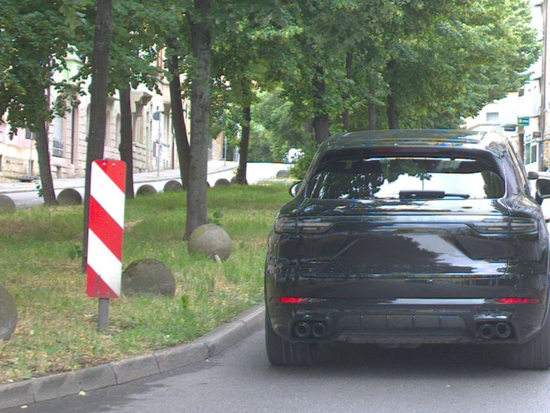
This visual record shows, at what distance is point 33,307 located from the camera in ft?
49.6

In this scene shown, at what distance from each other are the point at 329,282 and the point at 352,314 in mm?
253

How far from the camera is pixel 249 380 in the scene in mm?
13149

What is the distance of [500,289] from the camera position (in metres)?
12.1

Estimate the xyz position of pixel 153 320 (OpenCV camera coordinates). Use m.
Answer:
(-0.92, 0.86, 14.81)

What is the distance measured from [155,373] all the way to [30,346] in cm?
86

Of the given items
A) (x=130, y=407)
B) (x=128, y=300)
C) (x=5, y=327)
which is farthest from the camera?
(x=128, y=300)

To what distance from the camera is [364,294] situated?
12.2 meters

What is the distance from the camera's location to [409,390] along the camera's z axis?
12.5 metres

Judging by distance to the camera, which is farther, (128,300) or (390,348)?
(128,300)

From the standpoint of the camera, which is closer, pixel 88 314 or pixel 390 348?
pixel 390 348

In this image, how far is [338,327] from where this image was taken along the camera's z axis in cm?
1229

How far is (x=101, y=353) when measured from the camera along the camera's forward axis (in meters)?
13.1

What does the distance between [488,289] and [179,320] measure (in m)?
3.19

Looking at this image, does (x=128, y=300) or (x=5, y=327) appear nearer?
(x=5, y=327)

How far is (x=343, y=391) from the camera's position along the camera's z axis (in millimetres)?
12427

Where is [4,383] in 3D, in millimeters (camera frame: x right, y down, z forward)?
(-1611, 1047, 11691)

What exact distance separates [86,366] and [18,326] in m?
0.61

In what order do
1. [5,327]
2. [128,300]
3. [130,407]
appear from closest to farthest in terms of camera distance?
1. [130,407]
2. [5,327]
3. [128,300]

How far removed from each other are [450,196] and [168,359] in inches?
94.1

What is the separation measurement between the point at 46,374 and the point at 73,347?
0.88 m

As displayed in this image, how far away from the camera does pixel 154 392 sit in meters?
12.5

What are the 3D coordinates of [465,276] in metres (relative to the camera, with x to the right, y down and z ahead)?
(1.20, 0.44, 12.16)
